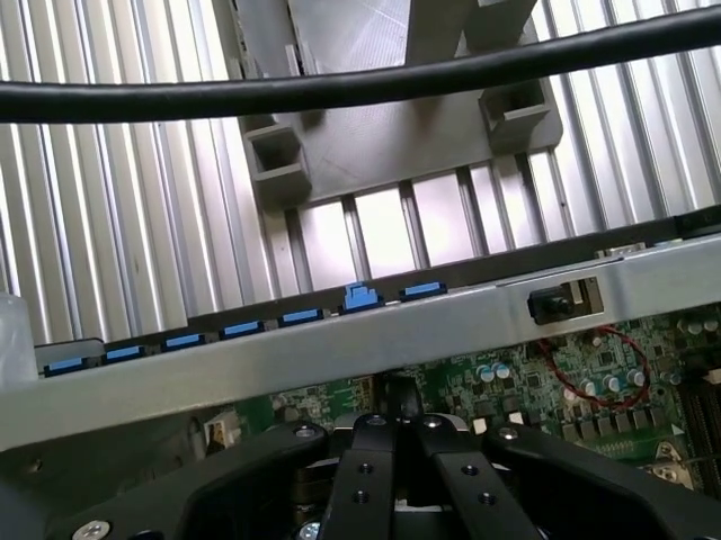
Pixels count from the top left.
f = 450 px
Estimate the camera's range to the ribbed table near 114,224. 0.304 m
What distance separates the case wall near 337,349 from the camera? 0.121 m
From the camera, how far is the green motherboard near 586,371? 0.263 m
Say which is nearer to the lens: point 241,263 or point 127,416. point 127,416
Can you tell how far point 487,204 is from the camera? 0.293 m
